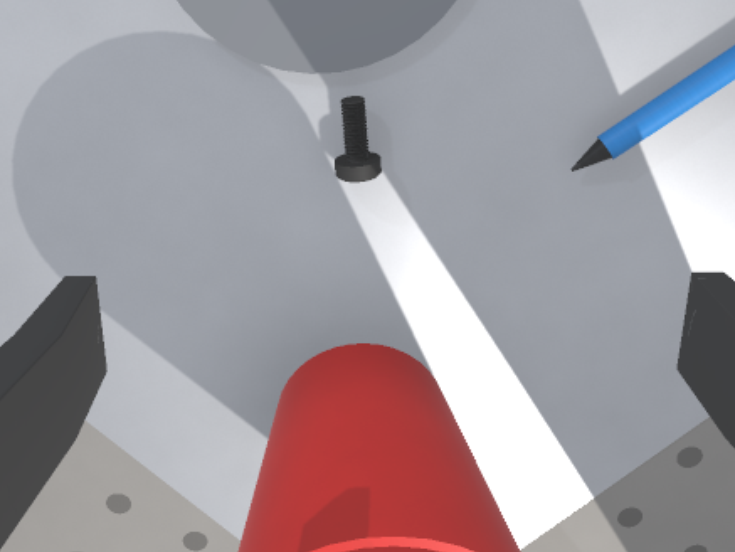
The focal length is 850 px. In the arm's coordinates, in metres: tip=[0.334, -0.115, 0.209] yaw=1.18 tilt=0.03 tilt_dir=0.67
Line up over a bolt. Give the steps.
Bolt: at (355, 145)
Going straight down, the gripper lands at: (354, 126)
Error right in the image ~ 0.000 m
Error up in the image ~ -0.006 m
Image right, in the arm's axes = (cos(yaw), sin(yaw)) = (cos(1.18), sin(1.18)) = (0.381, 0.925)
Image up, in the arm's axes = (-sin(yaw), cos(yaw)) = (-0.925, 0.381)
Move = error right * image right + error up * image up = 0.000 * (0.381, 0.925) + (-0.006) * (-0.925, 0.381) = (0.006, -0.002) m
Target = tip + move = (0.334, -0.115) + (0.006, -0.002) = (0.340, -0.117) m
Length of the move = sqrt(0.006**2 + (-0.002)**2) = 0.006 m
Lined up already (within 0.02 m)? 0.006 < 0.02, so yes
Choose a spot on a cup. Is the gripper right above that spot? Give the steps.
Cup: at (372, 487)
Going straight down, the gripper lands at: (354, 126)
Error right in the image ~ 0.001 m
Error up in the image ~ -0.075 m
Image right, in the arm's axes = (cos(yaw), sin(yaw)) = (cos(1.18), sin(1.18)) = (0.381, 0.925)
Image up, in the arm's axes = (-sin(yaw), cos(yaw)) = (-0.925, 0.381)
Move = error right * image right + error up * image up = 0.001 * (0.381, 0.925) + (-0.075) * (-0.925, 0.381) = (0.070, -0.028) m
Target = tip + move = (0.334, -0.115) + (0.070, -0.028) = (0.404, -0.143) m
Length of the move = sqrt(0.070**2 + (-0.028)**2) = 0.075 m
Lined up (within 0.02 m)? 0.075 >= 0.02, so no
